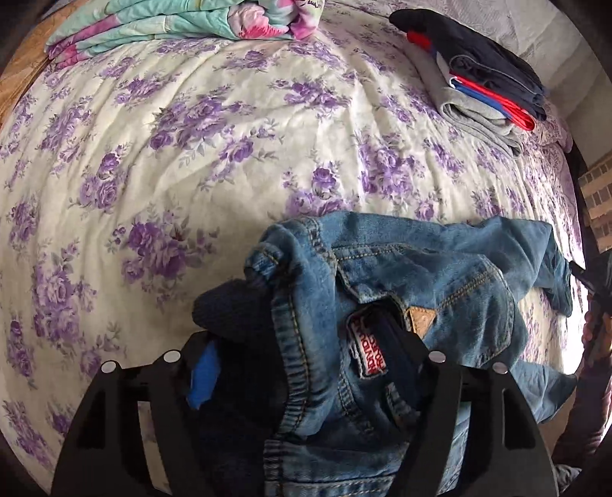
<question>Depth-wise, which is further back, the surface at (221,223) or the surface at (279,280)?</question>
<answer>surface at (221,223)</answer>
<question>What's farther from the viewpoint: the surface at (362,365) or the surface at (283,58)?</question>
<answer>surface at (283,58)</answer>
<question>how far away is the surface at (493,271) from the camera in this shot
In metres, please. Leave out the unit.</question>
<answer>0.122</answer>
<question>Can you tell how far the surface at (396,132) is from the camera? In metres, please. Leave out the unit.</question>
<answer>0.190</answer>
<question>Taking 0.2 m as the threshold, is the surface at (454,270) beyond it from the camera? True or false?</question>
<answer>False</answer>
